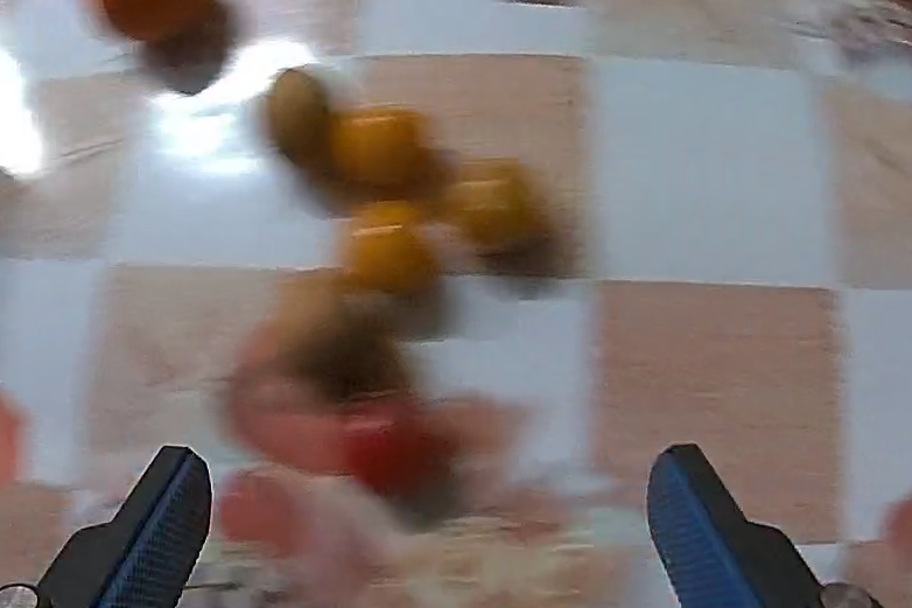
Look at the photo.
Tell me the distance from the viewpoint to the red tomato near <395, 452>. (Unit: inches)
5.7 inches or so.
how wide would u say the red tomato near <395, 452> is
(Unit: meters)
Close to 0.021 meters.
